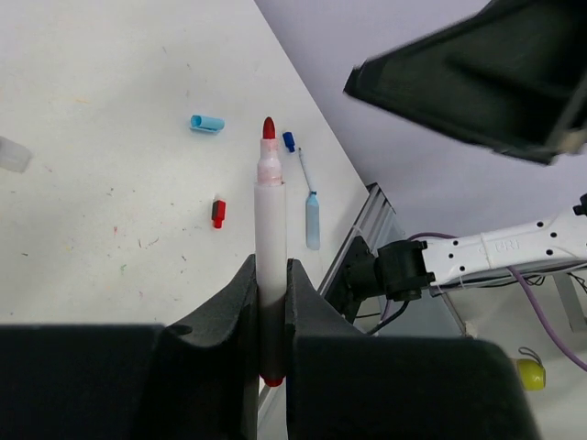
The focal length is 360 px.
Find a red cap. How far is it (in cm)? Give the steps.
Pixel: (218, 208)
Opposite edges: (218, 200), (218, 228)
Size in pixels = 228 - 200 = 28 px
True size ≈ 3.5 cm
Depth = focal length · true size / size in pixels = 360 · 3.5 / 28 = 45.0 cm
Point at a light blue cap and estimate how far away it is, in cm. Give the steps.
Pixel: (208, 124)
Opposite edges: (191, 121), (223, 126)
Size in pixels = √((223 - 191)² + (126 - 121)²) = 32 px
True size ≈ 4.1 cm
Depth = focal length · true size / size in pixels = 360 · 4.1 / 32 = 46.1 cm
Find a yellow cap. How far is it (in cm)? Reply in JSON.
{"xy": [530, 382], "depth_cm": 3.2}
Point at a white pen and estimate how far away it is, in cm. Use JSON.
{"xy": [270, 187], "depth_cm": 9.7}
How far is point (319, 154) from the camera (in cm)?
68.1
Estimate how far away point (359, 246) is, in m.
0.674
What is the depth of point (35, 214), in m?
0.303
